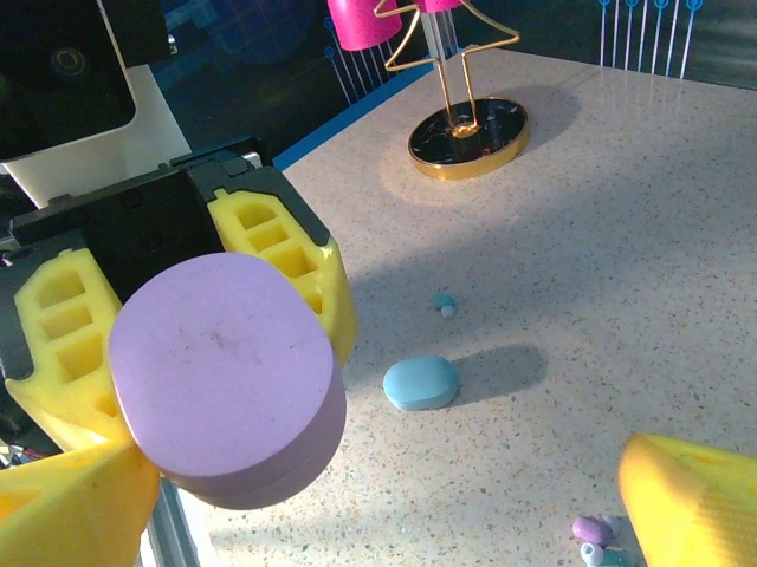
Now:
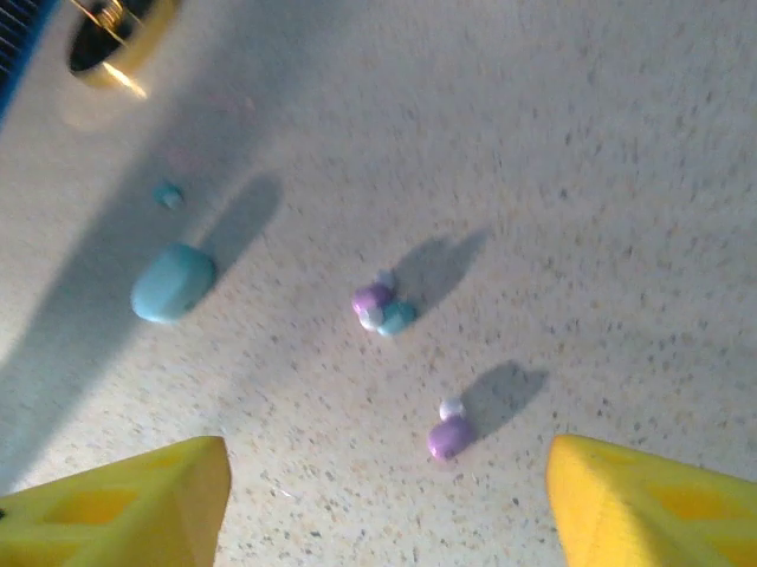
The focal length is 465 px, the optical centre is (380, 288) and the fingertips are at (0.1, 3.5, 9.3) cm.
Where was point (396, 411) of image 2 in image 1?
out of view
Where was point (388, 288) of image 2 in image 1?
[612, 533]
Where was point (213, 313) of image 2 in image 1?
[438, 428]
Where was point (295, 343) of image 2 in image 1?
[500, 508]
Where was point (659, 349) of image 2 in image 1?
out of view
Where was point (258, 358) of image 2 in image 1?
[461, 496]
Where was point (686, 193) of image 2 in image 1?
out of view
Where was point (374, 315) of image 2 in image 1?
[596, 554]
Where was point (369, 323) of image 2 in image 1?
[588, 557]
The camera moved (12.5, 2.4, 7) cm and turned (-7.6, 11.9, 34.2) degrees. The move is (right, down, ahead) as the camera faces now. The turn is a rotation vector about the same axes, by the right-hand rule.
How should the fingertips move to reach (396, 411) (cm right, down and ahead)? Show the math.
Match in image 1: out of view, so can't triangulate
Estimated depth ≈ 23.2 cm
Right of the camera = (x - centre x) · depth / focal length = (396 - 380) · 23.2 / 465 = 0.8 cm
Down from the camera = (y - centre y) · depth / focal length = (411 - 288) · 23.2 / 465 = 6.1 cm
Offset = (right, down, depth) - fingertips = (0.8, 6.1, 23.2) - (0.1, 3.5, 9.3) = (0.7, 2.6, 13.9) cm
Would closing now pinch that exact spot? no
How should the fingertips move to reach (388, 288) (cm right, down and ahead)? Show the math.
Match in image 1: (612, 533)
Lens distortion: small
Without the rotation = (612, 533) rotated by (7.6, -11.9, -34.2) degrees = (566, 322)
Disparity in x = 566 - 388 = 178 px
Pixels from centre = 566 - 380 = 186 px
Depth = (focal length · move right - pixels from centre · move ahead) / disparity = (465 · 12.5 - 186 · 7) / 178 = (5812.5 - 1302) / 178 = 4510.5 / 178 = 25.3 cm
Right of the camera = (x - centre x) · depth / focal length = (388 - 380) · 25.3 / 465 = 0.4 cm
Down from the camera = (y - centre y) · depth / focal length = (288 - 288) · 25.3 / 465 = 0.0 cm
Offset = (right, down, depth) - fingertips = (0.4, 0.0, 25.3) - (0.1, 3.5, 9.3) = (0.3, -3.5, 16.0) cm
Would closing now pinch that exact spot? no
